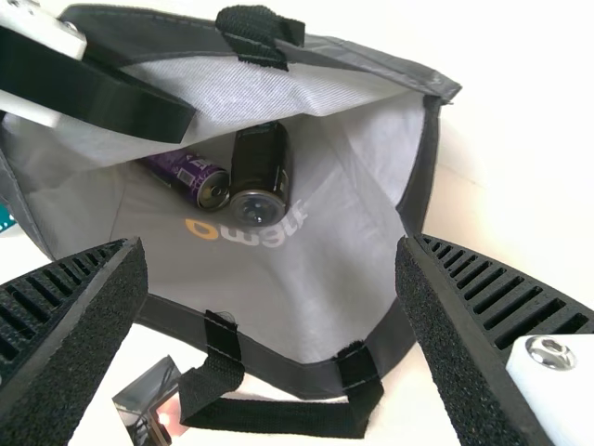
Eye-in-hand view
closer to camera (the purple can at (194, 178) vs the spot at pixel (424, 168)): spot at pixel (424, 168)
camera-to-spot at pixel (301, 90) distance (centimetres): 19.7
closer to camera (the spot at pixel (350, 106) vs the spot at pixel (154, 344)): spot at pixel (350, 106)
